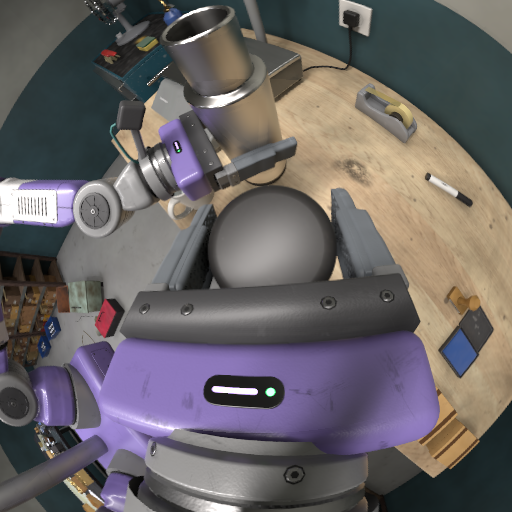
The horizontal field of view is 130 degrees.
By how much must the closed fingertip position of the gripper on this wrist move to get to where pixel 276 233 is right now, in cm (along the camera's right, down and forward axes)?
(-0.2, 1.8, -4.1)

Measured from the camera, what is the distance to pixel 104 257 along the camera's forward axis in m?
1.68

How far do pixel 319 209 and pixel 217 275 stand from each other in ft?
0.20

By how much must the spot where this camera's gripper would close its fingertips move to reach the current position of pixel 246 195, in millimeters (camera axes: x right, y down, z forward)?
(-17, -3, -35)

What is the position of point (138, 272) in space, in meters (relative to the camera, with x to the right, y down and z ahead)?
(-0.902, 0.127, 1.572)

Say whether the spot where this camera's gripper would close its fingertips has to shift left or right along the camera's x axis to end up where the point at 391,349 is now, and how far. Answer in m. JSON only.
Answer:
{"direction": "right", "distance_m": 0.021}

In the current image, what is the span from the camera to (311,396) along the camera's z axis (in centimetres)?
4.1

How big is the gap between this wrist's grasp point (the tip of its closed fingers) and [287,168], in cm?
34.0

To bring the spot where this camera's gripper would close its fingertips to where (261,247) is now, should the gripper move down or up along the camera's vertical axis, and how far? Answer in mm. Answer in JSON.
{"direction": "down", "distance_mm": 25}

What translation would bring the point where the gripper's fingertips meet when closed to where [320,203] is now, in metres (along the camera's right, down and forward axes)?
(0.116, -0.075, 0.276)

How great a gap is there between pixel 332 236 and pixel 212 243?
6.1cm

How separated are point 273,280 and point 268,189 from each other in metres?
0.05

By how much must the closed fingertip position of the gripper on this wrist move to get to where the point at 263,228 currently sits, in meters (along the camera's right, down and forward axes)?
(-0.008, 0.015, -0.039)

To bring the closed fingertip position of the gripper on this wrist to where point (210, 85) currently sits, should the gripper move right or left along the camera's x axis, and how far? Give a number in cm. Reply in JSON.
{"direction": "left", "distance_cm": 4.5}

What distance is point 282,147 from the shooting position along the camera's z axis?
8.61 inches

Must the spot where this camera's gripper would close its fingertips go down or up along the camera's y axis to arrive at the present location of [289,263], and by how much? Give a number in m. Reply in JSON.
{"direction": "down", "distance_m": 0.033}

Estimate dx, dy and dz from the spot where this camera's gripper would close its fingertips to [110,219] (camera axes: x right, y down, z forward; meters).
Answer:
(-0.173, -0.011, 0.062)

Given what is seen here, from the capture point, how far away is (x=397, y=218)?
0.39 meters

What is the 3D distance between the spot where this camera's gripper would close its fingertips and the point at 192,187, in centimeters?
11.2

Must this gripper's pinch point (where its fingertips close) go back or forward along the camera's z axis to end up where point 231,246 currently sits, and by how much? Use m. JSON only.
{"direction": "back", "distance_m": 0.037}
